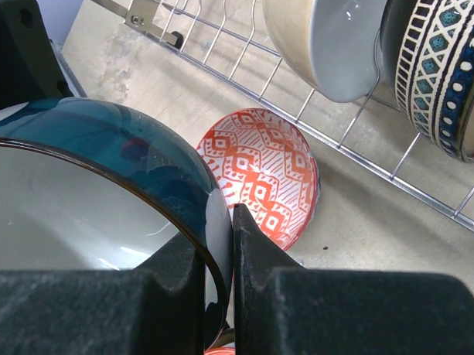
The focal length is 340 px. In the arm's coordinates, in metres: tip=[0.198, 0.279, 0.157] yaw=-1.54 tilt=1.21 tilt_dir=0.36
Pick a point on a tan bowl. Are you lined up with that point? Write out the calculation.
Tan bowl: pixel (323, 38)
Spot straight below the gripper: (344, 222)
Gap right in the image ≈ 0.042 m, ignoring height (the point only appears left of the landing spot because of the viewpoint)
Gap up in the image ≈ 0.079 m
Image right, in the arm's axes = (cos(yaw), sin(yaw)) = (cos(-1.54), sin(-1.54)) = (0.031, -1.000)
Image up, in the arm's axes = (-sin(yaw), cos(yaw)) = (1.000, 0.031)
Move = gap right * image right + gap up * image up = 0.042 * (0.031, -1.000) + 0.079 * (1.000, 0.031) = (0.080, -0.040) m
Target = tip + move = (0.198, 0.279) + (0.080, -0.040) = (0.278, 0.239) m
Distance to move = sqrt(0.080^2 + (-0.040)^2) = 0.089 m
Lined up (within 0.02 m)? 0.089 >= 0.02, so no
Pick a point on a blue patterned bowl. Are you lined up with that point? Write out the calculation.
Blue patterned bowl: pixel (448, 52)
Spot straight below the gripper: (344, 222)
Gap right in the image ≈ 0.089 m
Gap up in the image ≈ 0.047 m
Image right, in the arm's axes = (cos(yaw), sin(yaw)) = (cos(-1.54), sin(-1.54)) = (0.031, -1.000)
Image up, in the arm's axes = (-sin(yaw), cos(yaw)) = (1.000, 0.031)
Move = gap right * image right + gap up * image up = 0.089 * (0.031, -1.000) + 0.047 * (1.000, 0.031) = (0.050, -0.088) m
Target = tip + move = (0.198, 0.279) + (0.050, -0.088) = (0.248, 0.191) m
Distance to move = sqrt(0.050^2 + (-0.088)^2) = 0.101 m
Lined up (within 0.02 m)? 0.101 >= 0.02, so no
